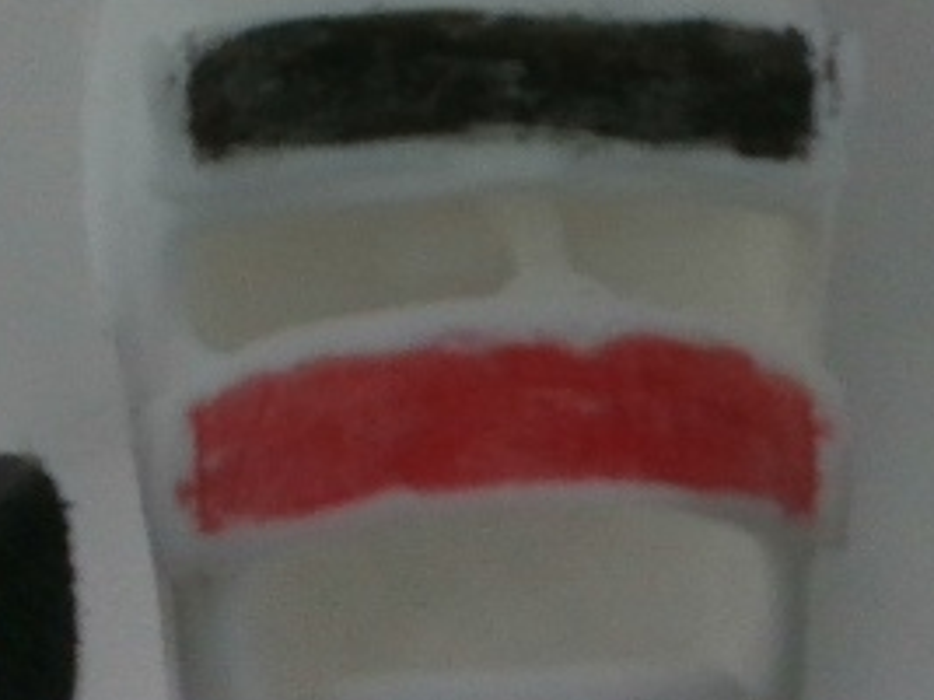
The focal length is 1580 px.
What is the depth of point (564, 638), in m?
0.104
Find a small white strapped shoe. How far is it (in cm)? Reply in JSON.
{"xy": [473, 222], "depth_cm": 10.5}
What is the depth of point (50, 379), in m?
0.141
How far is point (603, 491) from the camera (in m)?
0.101
